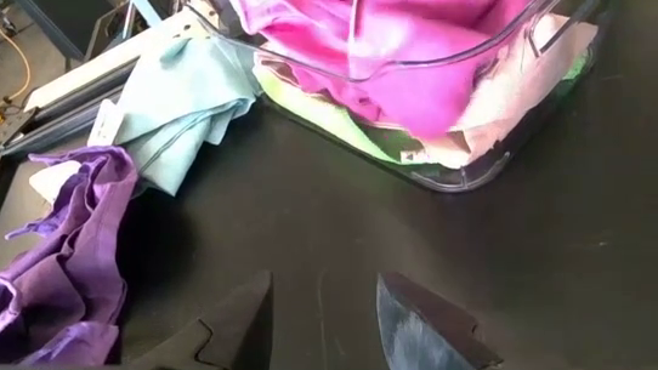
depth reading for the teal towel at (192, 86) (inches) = 13.0
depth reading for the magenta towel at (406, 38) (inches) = 7.1
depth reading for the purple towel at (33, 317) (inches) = 10.1
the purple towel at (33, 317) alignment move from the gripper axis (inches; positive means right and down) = -7.2, 3.6
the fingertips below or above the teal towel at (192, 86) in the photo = below
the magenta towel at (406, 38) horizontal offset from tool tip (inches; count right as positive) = 1.6
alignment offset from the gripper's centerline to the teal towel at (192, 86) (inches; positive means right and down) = -3.8, -2.0
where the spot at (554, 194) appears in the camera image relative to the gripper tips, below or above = above
